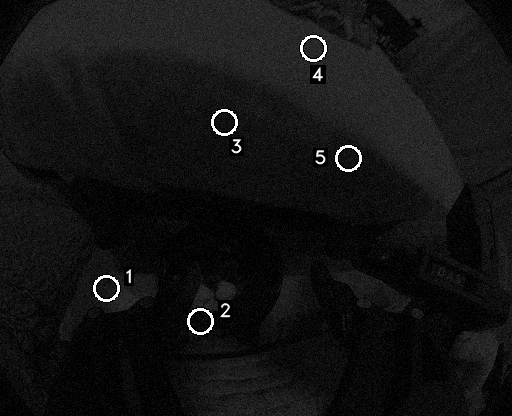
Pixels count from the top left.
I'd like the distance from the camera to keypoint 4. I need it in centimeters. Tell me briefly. Somewhere near 11.4 cm.
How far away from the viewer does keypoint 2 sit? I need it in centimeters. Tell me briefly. Maybe 36.8 cm.
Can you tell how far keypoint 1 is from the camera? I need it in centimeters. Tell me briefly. Roughly 35.6 cm from the viewpoint.
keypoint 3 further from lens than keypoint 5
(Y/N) N.
